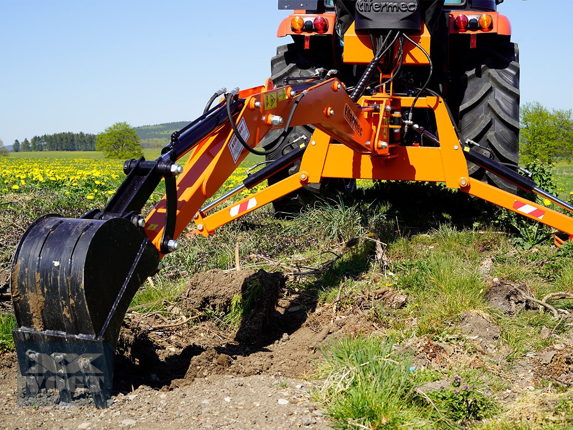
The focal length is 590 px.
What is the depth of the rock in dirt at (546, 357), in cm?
327.3
